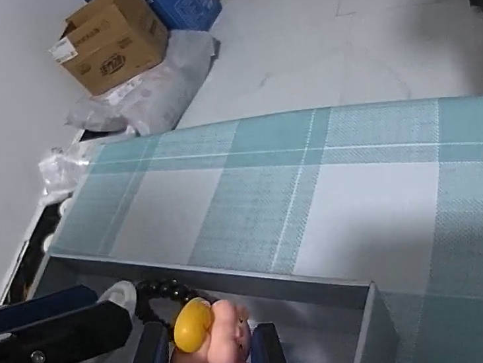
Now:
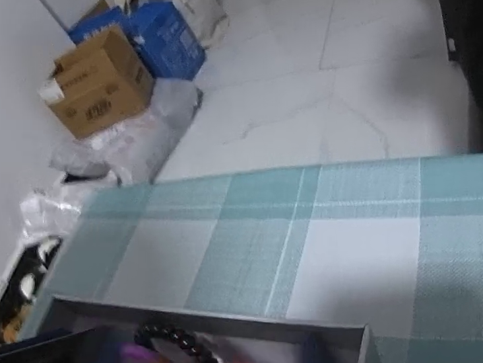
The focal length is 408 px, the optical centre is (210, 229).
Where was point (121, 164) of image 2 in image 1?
[138, 118]
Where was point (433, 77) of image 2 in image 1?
[455, 23]
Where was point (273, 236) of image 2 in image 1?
[281, 184]
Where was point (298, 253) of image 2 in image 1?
[307, 201]
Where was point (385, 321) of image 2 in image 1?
[397, 276]
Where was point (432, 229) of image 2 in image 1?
[451, 175]
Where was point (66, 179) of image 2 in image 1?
[85, 136]
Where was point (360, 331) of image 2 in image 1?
[365, 290]
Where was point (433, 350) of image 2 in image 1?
[451, 310]
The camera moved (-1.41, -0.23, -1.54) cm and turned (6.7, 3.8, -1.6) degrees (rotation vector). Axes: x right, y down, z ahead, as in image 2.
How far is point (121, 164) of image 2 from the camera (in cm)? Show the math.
In image 1: (138, 118)
Lens distortion: small
Without the rotation = (138, 118) rotated by (-6.7, -3.8, 1.6) degrees = (114, 164)
Shift in x = 114 - 121 = -7 px, too small to triangulate
Depth ≈ 104.6 cm
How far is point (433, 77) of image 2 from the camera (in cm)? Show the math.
In image 1: (455, 23)
Lens distortion: too large to triangulate
Depth ≈ 85.5 cm
